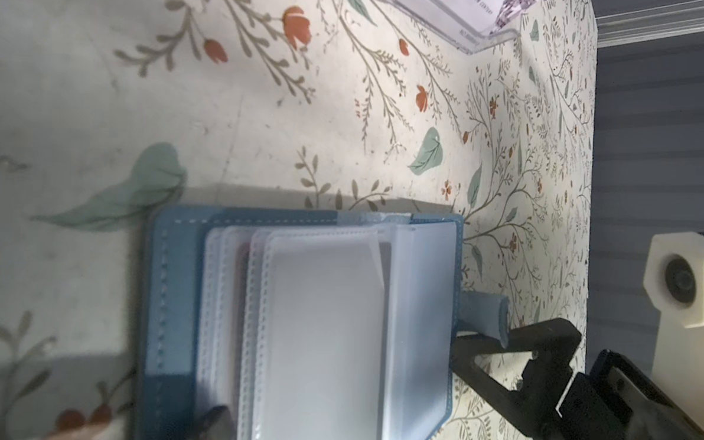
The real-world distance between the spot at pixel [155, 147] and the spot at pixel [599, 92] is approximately 31.2 in.
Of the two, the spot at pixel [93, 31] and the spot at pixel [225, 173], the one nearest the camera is the spot at pixel [93, 31].
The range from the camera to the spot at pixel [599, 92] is 26.4 in.
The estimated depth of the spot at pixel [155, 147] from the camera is 4.0 in.
